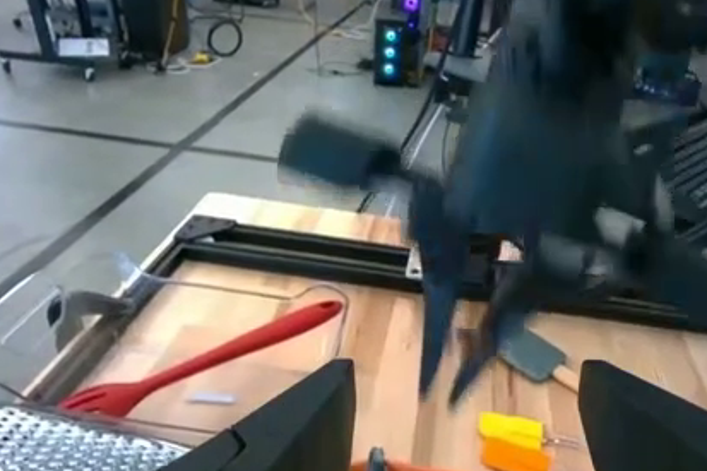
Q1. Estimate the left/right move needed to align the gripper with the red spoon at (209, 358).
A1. Approximately 19.2 cm left.

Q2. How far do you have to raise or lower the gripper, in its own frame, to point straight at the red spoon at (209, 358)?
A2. Move the gripper 16.7 cm down.

